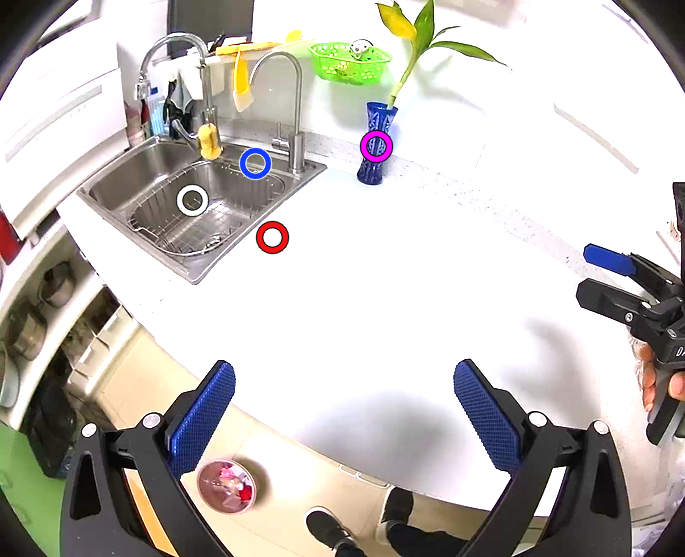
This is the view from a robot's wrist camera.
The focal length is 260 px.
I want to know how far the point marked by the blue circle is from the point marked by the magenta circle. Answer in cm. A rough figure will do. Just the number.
29
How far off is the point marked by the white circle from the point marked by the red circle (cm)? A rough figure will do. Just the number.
38
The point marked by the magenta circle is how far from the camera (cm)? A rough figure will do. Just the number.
46
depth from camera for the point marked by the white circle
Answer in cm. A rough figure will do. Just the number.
59
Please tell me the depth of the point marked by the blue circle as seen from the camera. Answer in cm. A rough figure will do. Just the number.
56
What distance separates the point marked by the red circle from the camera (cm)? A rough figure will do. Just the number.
40
